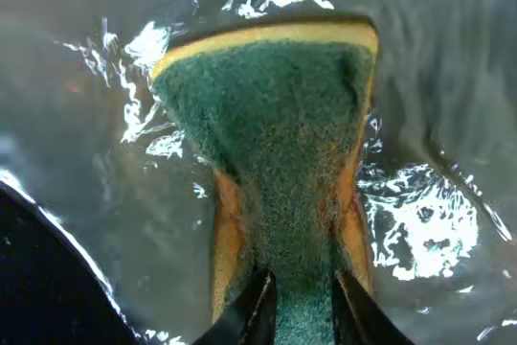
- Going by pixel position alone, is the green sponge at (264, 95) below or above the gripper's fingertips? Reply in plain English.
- The green sponge at (264, 95) appears above the gripper's fingertips in the image.
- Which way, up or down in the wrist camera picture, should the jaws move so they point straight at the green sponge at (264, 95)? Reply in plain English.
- Nudge it up.
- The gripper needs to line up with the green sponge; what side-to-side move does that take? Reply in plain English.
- For the green sponge: 11 millimetres left.
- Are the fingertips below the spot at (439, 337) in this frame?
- No.
